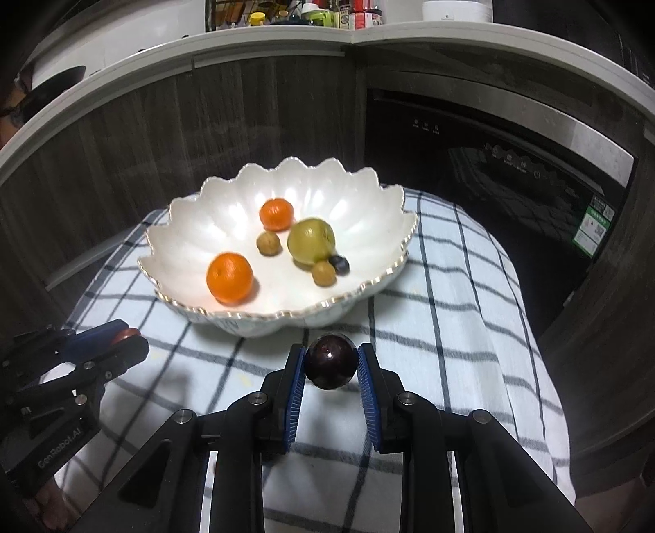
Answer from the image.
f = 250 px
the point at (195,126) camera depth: 40 centimetres
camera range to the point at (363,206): 30 centimetres
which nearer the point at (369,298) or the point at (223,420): The point at (223,420)
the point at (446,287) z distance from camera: 24 centimetres
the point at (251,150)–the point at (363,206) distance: 37 centimetres
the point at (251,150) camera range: 51 centimetres
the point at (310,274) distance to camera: 26 centimetres
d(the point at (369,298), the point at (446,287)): 8 centimetres
